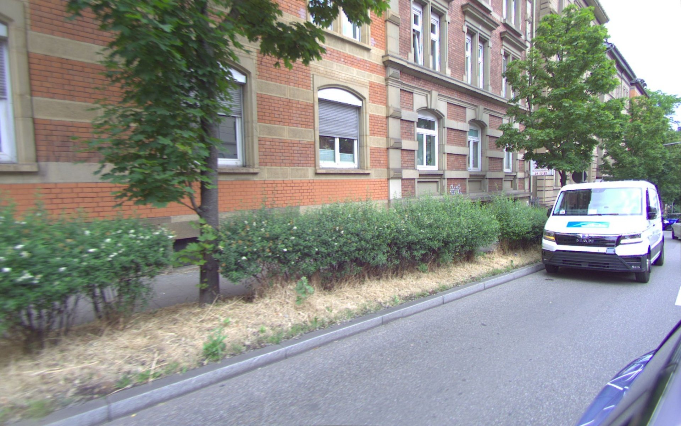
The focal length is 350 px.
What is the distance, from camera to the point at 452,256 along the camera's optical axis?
7.80 metres

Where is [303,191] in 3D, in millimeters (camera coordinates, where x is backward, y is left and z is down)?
(-8701, 794, -411)

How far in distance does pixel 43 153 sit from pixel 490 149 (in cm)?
1616

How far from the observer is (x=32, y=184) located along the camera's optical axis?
520 cm

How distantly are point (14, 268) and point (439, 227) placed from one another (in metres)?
5.92

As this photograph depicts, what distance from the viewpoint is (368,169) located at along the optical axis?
33.4 ft

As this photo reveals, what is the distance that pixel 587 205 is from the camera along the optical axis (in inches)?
376

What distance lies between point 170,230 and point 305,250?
164 cm

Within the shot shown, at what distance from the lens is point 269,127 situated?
7.96 m

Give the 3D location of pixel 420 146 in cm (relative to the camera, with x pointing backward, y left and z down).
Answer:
(-1310, -316, -223)

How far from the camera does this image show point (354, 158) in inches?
406

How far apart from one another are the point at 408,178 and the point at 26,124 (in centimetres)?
950

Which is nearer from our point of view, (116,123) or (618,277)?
(116,123)

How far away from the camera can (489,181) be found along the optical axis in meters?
15.8

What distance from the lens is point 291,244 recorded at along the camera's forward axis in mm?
4423

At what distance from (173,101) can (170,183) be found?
33.5 inches

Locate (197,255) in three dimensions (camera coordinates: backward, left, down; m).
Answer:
(-3.98, 1.56, 0.50)

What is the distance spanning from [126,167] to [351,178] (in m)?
6.71

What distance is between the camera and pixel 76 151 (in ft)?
11.3

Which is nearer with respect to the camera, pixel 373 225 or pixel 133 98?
pixel 133 98

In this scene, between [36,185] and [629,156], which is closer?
[36,185]

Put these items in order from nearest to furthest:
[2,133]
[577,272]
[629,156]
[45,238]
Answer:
1. [45,238]
2. [2,133]
3. [577,272]
4. [629,156]

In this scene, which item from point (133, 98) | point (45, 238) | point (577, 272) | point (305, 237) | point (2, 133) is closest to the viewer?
point (45, 238)
